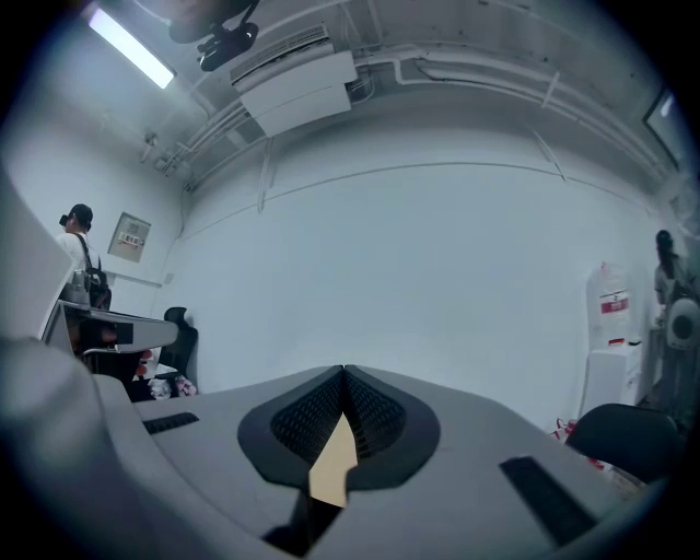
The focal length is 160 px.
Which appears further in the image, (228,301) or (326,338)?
(228,301)

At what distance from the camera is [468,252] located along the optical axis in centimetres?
74.3

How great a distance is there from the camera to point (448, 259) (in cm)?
76.6

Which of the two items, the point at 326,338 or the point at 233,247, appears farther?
the point at 233,247

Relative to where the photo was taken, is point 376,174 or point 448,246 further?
point 376,174

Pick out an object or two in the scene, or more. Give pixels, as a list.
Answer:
- person [79, 254]

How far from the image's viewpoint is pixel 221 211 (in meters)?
1.433

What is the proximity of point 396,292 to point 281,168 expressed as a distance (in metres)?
1.523

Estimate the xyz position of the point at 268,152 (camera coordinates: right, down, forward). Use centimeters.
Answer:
(-79.5, -131.1, 130.9)

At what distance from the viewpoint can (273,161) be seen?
4.609 feet

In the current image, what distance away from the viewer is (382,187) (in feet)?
3.197

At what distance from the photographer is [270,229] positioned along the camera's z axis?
1149 mm

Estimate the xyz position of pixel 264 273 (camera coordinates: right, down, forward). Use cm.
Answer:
(-57.4, -6.1, 106.4)

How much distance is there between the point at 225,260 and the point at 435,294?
5.170 feet

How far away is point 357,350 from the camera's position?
78.7 centimetres

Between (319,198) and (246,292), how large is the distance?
853 mm

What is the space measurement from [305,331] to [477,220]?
3.816 feet

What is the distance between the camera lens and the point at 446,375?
640 mm
